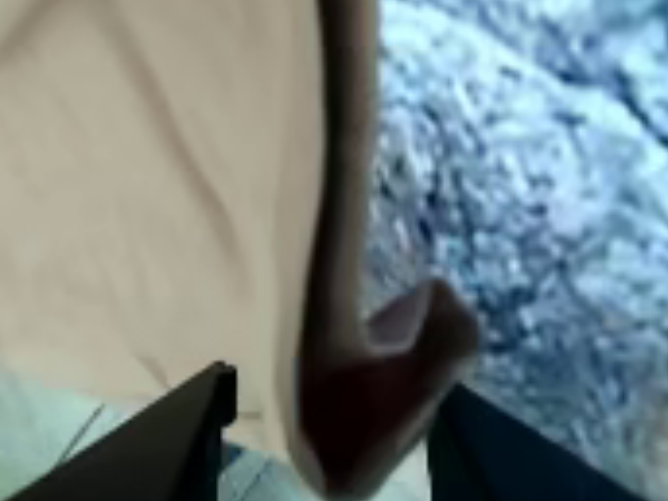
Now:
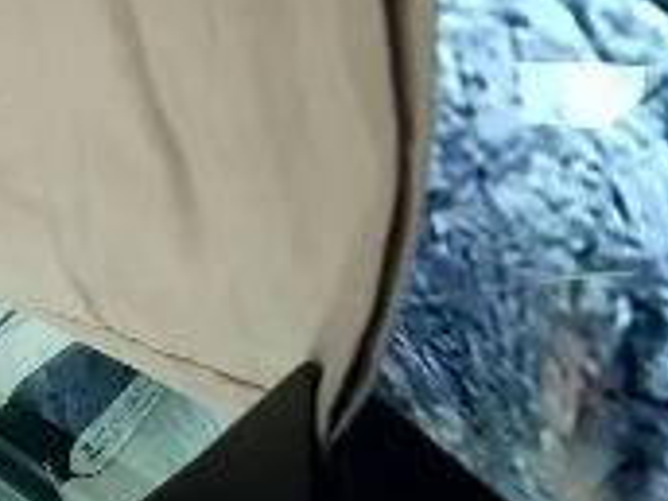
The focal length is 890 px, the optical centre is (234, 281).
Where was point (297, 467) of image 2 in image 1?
on the gripper
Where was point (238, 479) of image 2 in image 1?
on the gripper
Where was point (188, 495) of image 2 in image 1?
on the gripper
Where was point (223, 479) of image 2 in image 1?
on the gripper
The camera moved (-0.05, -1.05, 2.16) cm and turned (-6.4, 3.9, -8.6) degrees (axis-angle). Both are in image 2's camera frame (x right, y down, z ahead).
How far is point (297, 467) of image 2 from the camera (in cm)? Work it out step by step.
Match in image 1: it moves with the camera, so can't triangulate
Depth by eye ≈ 12.2 cm
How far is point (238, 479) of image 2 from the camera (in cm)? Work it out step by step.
Match in image 1: it moves with the camera, so can't triangulate
Depth by eye ≈ 11.8 cm
